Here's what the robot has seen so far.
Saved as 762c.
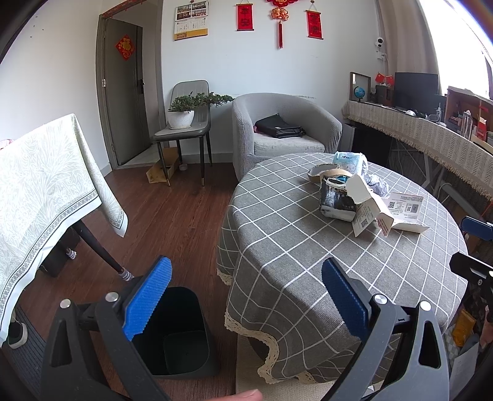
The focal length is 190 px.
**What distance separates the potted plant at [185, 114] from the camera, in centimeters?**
125.7

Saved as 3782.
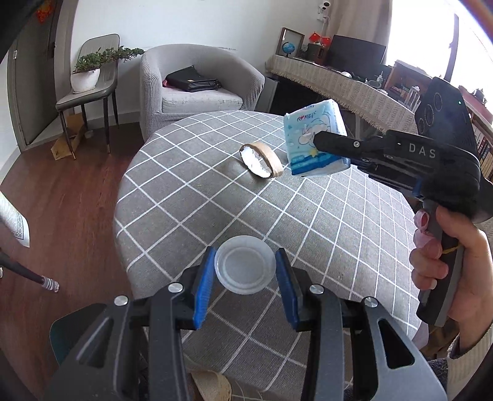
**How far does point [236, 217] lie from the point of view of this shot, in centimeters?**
17.6

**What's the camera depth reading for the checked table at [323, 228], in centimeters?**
19.0

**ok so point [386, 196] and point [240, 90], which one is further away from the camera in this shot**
point [240, 90]

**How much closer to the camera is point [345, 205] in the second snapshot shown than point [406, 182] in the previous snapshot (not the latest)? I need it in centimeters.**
13.0

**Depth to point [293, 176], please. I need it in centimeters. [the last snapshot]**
24.4

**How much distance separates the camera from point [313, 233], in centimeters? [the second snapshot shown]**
18.2

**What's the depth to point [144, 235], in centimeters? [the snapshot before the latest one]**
97.9

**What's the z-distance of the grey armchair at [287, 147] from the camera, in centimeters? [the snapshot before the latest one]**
111.3

